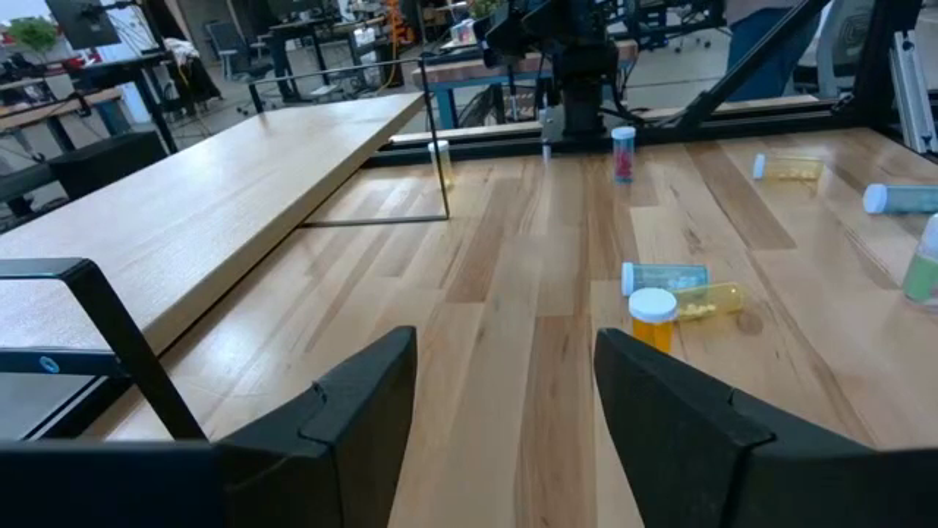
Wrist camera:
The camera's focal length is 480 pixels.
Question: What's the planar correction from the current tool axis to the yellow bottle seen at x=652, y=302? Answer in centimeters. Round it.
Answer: The gripper should go 9 cm to the right and 6 cm down.

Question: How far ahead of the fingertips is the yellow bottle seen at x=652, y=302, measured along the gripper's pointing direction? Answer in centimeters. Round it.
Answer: 15 cm ahead.

